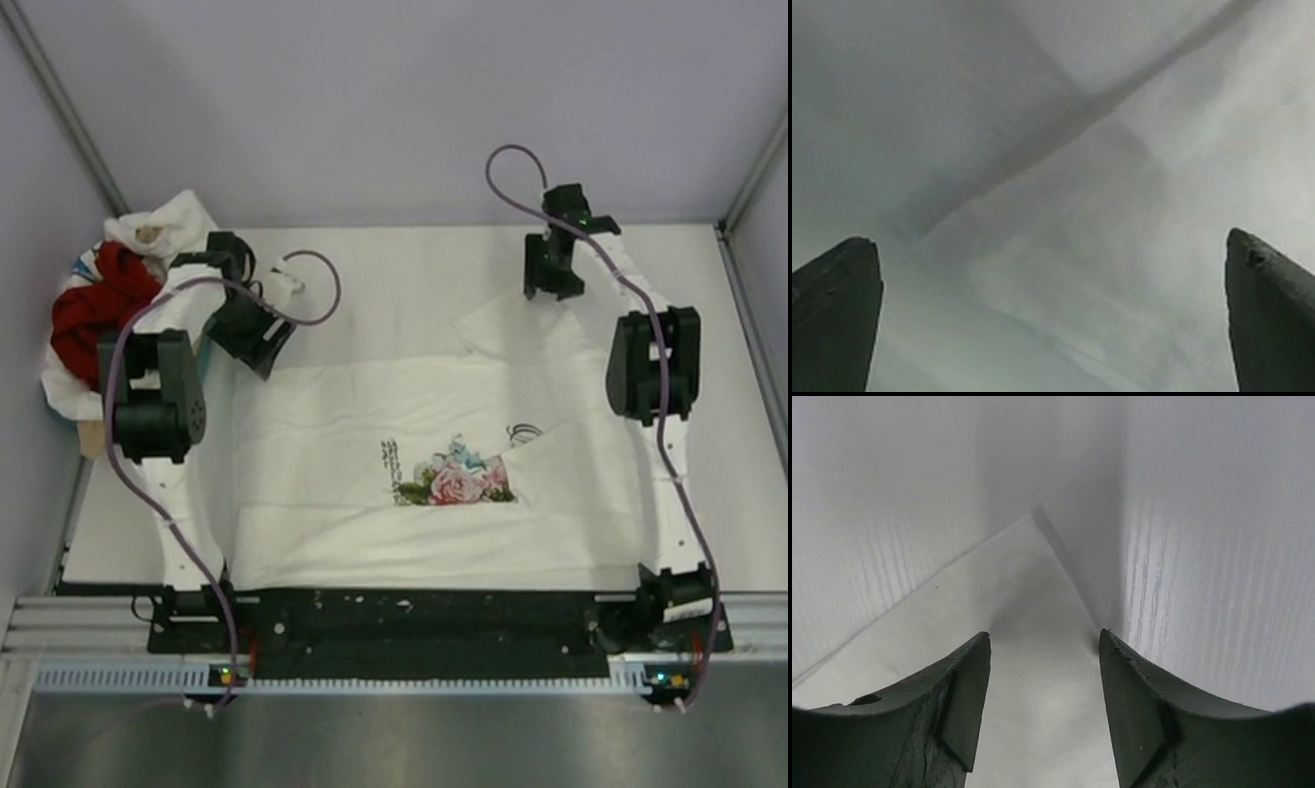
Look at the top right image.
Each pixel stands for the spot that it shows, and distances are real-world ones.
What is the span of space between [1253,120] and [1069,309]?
0.067 metres

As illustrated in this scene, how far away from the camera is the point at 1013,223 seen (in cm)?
17.1

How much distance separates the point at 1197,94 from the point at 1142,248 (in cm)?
4.2

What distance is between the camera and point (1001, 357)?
20.1 cm

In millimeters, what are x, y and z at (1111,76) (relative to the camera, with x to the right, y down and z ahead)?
(11, -23, 147)

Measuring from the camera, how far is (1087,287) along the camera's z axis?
184 mm

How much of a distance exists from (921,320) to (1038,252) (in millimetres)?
38

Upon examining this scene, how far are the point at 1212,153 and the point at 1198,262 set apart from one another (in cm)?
3.2

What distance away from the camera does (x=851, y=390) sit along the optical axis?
12.9 cm

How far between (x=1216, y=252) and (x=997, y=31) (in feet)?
0.244

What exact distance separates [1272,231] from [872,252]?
8.9cm

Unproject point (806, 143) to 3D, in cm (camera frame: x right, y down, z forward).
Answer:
(-5.1, -1.1, 15.7)

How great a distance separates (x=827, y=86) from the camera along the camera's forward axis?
0.486 ft

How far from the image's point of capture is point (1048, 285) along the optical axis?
18.4cm

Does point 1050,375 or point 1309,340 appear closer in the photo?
point 1309,340

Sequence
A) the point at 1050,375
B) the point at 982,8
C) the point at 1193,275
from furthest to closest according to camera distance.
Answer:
the point at 1050,375 → the point at 1193,275 → the point at 982,8

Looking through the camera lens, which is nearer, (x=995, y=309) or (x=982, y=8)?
(x=982, y=8)

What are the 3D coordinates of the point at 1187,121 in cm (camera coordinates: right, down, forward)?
(2.7, -1.5, 15.4)

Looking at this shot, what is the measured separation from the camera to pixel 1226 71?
0.146m

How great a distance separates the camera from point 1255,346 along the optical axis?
0.418 feet

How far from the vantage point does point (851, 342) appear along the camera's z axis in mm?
129

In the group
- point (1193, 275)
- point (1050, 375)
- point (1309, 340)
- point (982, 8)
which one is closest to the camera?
point (1309, 340)

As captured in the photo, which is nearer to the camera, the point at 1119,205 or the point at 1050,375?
the point at 1119,205
